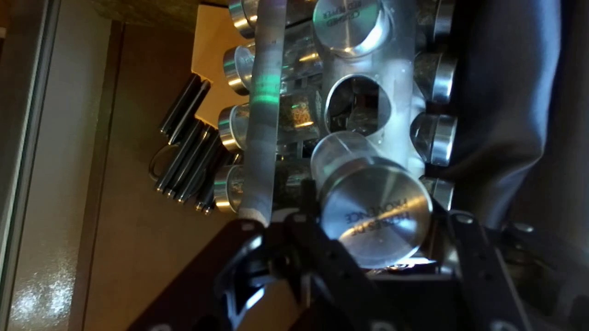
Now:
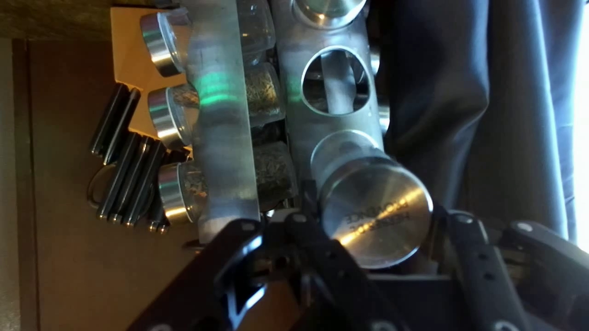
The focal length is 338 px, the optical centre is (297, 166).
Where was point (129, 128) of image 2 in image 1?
[196, 116]
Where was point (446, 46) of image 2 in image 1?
[506, 92]
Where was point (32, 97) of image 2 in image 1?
[120, 73]
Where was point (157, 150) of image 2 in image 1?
[215, 140]
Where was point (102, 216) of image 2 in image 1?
[159, 189]
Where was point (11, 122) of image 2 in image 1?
[99, 92]
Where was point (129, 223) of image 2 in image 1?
[180, 200]
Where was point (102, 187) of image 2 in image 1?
[163, 163]
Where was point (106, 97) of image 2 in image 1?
[180, 83]
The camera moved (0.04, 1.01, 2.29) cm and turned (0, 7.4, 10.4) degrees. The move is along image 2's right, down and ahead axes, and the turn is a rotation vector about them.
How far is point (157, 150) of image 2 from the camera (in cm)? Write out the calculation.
Match in image 1: (215, 140)
Lens distortion: small
Corrected for the turn = (215, 140) rotated by (0, -7.4, -10.4) degrees = (164, 159)
Shift in y = 159 - 150 = 9 px, too small to triangulate
Depth by eye ≈ 46.8 cm
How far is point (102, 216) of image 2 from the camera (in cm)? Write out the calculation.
Match in image 1: (159, 189)
Lens distortion: small
Corrected for the turn = (159, 189) rotated by (0, -7.4, -10.4) degrees = (112, 221)
Shift in x = 112 - 102 = 10 px
Pixels from centre = 112 - 297 = -185 px
Depth = (focal length × move right - pixels from centre × move ahead) / shift = (338 × 0.04 - (-185) × 2.29) / 10 = (13.52 - (-423.65)) / 10 = 437.17 / 10 = 43.7 cm
